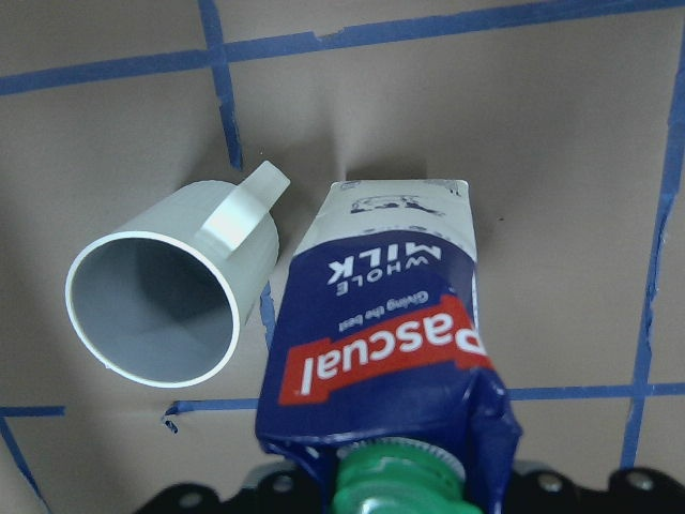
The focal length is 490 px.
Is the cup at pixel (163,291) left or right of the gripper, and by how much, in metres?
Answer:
Roughly 0.117 metres to the left.
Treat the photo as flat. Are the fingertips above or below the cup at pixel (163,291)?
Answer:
In the photo, the fingertips are below the cup at pixel (163,291).
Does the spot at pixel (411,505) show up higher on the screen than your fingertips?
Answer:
No.
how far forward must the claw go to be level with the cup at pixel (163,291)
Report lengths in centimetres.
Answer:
Approximately 12.8 centimetres.
